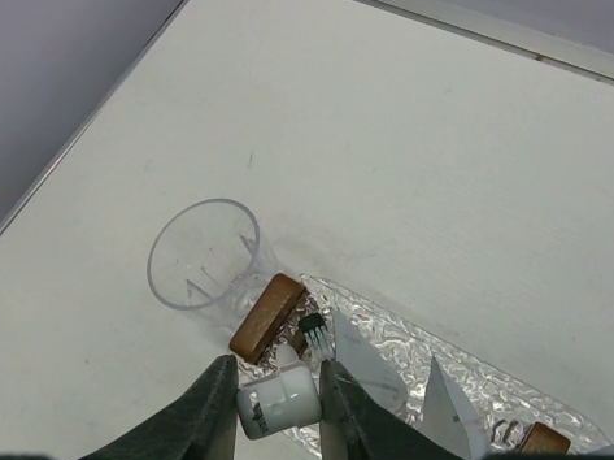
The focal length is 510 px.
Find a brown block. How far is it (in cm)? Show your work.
Pixel: (283, 291)
Opposite edges: (252, 308), (280, 327)
Apparent size = √((280 - 252)² + (327 - 308)²) = 34 px
True size ≈ 2.1 cm
Distance = focal length × true size / apparent size = 510 × 2.1 / 34 = 31.5 cm
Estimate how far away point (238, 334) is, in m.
0.32
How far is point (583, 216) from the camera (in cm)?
36.7
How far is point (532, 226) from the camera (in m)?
0.37
